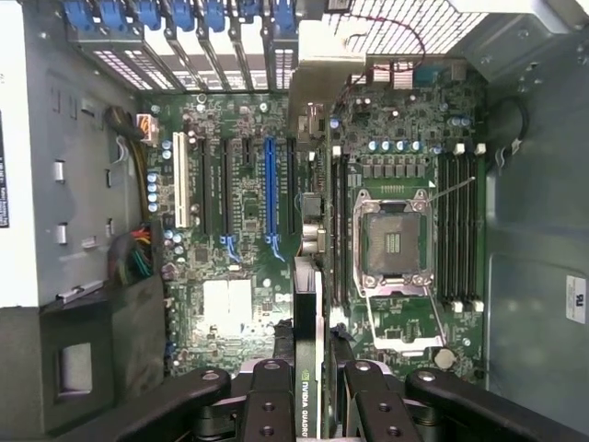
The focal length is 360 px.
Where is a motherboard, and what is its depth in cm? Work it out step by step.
Pixel: (393, 165)
Edges: (162, 226), (483, 226)
Apparent span = 483 - 162 = 321 px
Real span: about 30.7 cm
Distance = focal length * real span / apparent span = 360 * 30.7 / 321 = 34.4 cm
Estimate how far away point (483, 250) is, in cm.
35.1
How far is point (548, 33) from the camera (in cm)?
21.4
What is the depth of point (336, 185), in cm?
34.2
